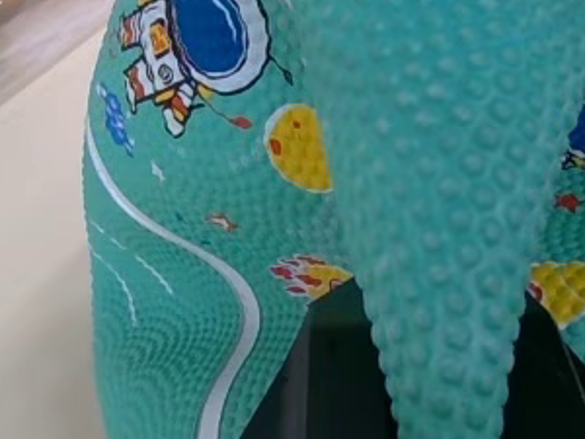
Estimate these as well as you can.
- Which object has the greater depth, point 564,373 or point 92,166? Reply in plain English.
- Point 92,166 is farther.
- Which is farther out, point 121,395 or point 459,36? Reply in plain English.
- Point 121,395, by depth.
- I want to know how far point 250,121 is from the camera. Roughly is fine. Reply in plain English.
- It's 4in away.
- Is point 412,350 farther from the camera than point 234,104, or is it the other way around? Reply in plain English.
- Point 234,104, it's more distant.
- Estimate the real-world distance between point 92,166 and point 564,373. Roughly is fine. Reply in plain English.
- 4in or so.
- Tell me the distance between point 121,395 and point 234,104. Roughly is fine. Reply in plain English.
- approx 2in
